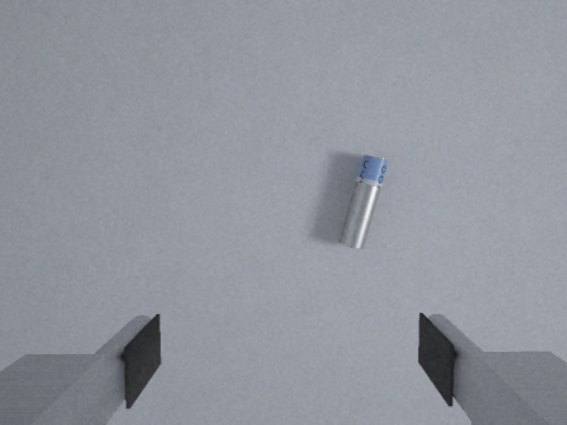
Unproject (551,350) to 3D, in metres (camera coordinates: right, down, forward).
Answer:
(0.204, 0.105, 0.342)

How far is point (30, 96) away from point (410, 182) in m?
0.281

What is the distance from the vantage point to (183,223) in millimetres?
339

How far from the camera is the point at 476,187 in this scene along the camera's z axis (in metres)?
0.332

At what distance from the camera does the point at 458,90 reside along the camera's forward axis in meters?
0.327

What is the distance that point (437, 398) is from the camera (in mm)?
347

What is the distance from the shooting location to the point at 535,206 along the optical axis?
0.333 m

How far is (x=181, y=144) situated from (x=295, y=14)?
0.406ft

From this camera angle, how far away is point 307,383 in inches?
13.67

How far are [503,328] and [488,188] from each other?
0.108 meters

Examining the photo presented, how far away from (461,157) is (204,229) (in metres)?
0.196

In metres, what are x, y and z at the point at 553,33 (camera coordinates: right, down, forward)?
(0.194, -0.129, 0.322)

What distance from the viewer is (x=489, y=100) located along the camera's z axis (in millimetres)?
327

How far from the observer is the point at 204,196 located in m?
0.337
